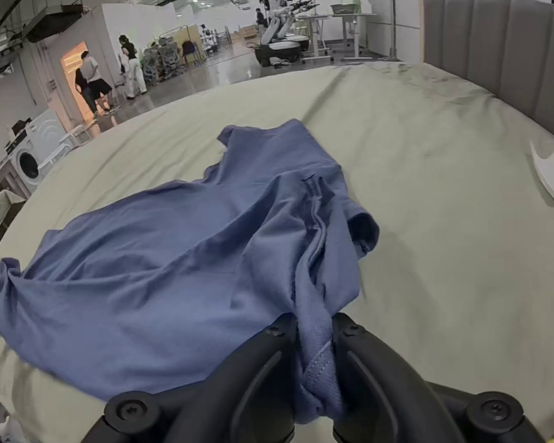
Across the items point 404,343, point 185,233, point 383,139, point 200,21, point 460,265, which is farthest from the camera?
point 200,21

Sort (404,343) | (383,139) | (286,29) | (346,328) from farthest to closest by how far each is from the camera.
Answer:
(286,29) → (383,139) → (404,343) → (346,328)

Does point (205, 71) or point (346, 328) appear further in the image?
point (205, 71)

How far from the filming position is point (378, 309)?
181 millimetres

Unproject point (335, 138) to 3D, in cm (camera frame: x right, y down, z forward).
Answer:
(9.8, -14.3, 38.4)

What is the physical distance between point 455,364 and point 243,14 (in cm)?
788.9

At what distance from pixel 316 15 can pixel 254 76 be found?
1432 mm

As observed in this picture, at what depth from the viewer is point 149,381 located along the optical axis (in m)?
0.14

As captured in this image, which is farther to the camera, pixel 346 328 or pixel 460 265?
pixel 460 265

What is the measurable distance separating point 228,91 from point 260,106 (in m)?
0.32

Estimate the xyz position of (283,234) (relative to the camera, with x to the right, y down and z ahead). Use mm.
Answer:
(5, 10, 185)

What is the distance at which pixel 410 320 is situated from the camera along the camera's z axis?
0.545ft

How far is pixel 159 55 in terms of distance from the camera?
4967 millimetres

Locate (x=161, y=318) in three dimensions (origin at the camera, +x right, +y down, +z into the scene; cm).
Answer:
(-10.2, 8.3, 18.3)

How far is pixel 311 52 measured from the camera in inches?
135.47

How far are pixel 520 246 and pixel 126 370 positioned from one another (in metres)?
0.41

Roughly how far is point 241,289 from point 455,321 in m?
0.18

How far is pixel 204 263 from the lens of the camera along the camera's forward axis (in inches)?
8.80

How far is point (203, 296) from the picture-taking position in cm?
19.8

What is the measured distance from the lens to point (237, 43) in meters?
5.72

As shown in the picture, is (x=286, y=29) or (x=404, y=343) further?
(x=286, y=29)

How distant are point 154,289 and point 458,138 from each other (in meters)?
0.51

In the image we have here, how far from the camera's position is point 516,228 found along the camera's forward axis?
7.28 inches
